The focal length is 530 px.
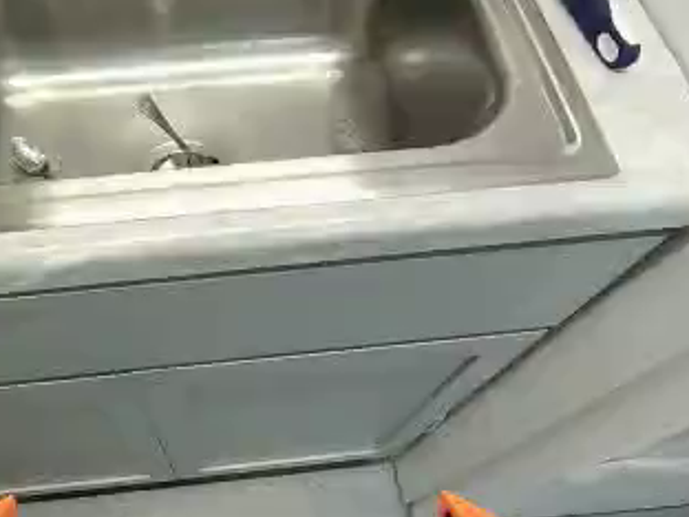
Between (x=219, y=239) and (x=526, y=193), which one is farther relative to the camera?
(x=526, y=193)

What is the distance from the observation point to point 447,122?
562 mm

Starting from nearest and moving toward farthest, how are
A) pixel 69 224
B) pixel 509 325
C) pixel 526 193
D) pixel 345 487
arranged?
pixel 69 224, pixel 526 193, pixel 509 325, pixel 345 487

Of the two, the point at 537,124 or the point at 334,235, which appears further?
the point at 537,124

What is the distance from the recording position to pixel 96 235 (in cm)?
34.7

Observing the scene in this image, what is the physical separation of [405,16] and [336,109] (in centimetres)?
12.4

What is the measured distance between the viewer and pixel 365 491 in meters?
1.109

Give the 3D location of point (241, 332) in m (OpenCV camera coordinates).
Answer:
(-0.092, 0.065, 0.474)

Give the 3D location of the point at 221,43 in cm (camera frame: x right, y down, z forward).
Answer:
(-16.4, -27.4, 74.9)

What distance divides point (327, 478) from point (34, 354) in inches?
32.65

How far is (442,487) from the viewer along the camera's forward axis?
0.933 m

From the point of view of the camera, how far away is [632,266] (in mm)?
566

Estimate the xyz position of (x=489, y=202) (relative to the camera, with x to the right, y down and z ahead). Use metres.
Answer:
(0.097, -0.035, 0.420)

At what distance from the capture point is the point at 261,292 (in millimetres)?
425

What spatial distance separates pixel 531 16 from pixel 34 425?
2.145 feet

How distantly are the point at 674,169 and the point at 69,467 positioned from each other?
2.706 ft

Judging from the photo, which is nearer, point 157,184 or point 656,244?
point 157,184

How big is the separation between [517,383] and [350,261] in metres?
0.406

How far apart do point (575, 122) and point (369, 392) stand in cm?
36.9

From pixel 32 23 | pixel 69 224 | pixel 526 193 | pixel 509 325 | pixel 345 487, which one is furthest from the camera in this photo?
pixel 345 487

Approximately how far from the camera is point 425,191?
1.361 feet

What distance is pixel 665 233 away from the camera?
1.617 ft

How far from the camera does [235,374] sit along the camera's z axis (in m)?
0.554
